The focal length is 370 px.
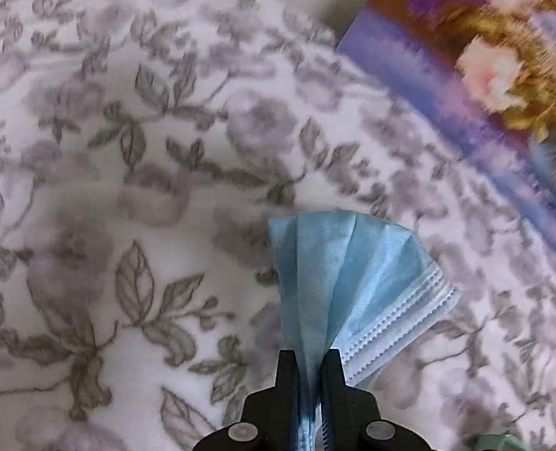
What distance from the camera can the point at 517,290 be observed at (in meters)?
0.323

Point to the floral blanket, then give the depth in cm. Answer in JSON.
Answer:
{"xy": [37, 227], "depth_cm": 20.8}

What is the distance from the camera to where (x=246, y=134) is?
293 millimetres

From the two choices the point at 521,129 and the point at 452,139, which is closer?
the point at 521,129

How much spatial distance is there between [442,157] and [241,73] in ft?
0.741

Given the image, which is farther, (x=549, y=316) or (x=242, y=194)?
(x=549, y=316)

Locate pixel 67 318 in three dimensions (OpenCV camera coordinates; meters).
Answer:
(-0.130, 0.053, 0.193)

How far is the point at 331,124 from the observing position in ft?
1.082

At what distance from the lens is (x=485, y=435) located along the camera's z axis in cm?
23.0

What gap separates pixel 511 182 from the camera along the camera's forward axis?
0.369 meters

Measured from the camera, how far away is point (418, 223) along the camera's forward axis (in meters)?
0.311

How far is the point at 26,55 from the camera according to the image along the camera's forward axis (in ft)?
0.863

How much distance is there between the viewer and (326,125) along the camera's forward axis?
1.072 feet

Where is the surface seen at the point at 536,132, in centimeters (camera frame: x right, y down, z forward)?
(27.7, -11.1, 32.0)

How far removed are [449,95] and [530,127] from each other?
97mm

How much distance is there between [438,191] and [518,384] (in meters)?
0.209

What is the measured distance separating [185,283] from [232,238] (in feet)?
0.148

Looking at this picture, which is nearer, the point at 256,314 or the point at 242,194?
the point at 256,314
